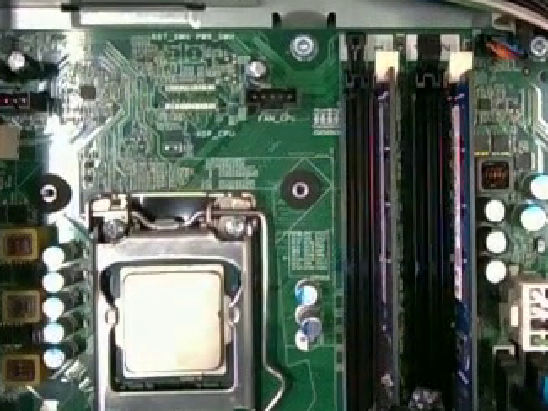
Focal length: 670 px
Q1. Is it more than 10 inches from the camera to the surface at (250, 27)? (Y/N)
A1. N

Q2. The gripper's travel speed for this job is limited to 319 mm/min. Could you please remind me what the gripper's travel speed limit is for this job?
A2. The gripper's travel speed limit is 319 mm/min.

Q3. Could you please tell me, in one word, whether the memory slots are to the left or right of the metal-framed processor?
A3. Right

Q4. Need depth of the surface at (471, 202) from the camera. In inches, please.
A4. 7.1

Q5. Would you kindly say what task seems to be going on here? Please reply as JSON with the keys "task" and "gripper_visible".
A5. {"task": "inspecting or assembling a computer motherboard", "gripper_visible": false}

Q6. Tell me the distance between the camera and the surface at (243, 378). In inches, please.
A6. 8.0

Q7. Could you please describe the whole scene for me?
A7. This is a view from above of a green computer circuit board. A silver processor sits in a metal retention frame at the lower left, with long dark memory slots holding memory sticks to its right. Small capacitors, connectors and round screw holes are spread around the board.

